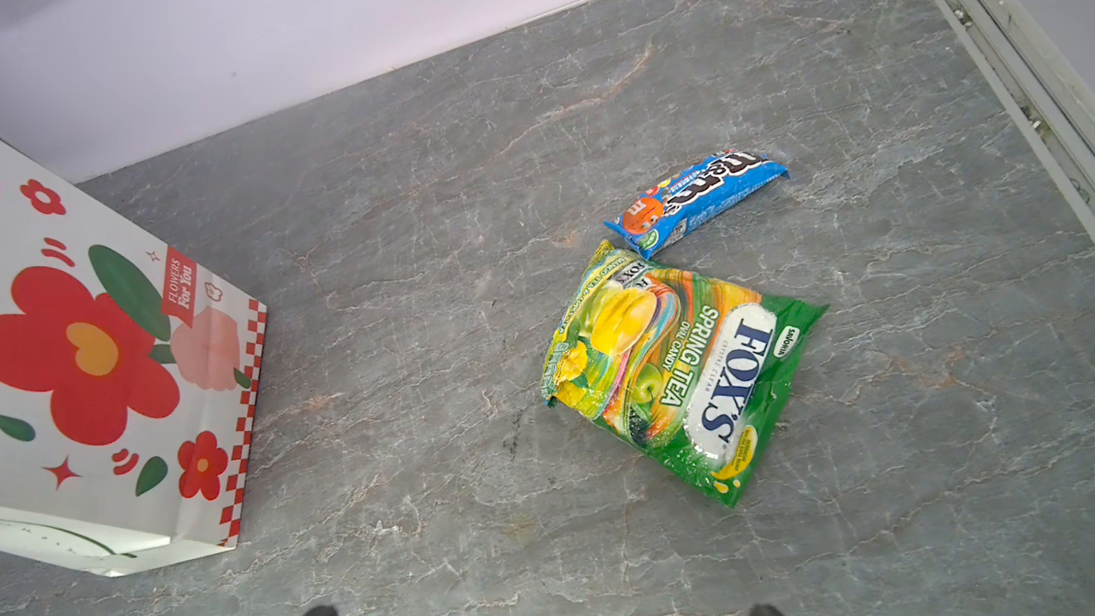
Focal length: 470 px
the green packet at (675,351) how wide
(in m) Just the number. 0.140
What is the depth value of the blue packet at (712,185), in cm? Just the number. 32.2
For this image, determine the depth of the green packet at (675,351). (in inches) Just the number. 11.1
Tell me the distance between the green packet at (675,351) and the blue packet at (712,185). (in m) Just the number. 0.121
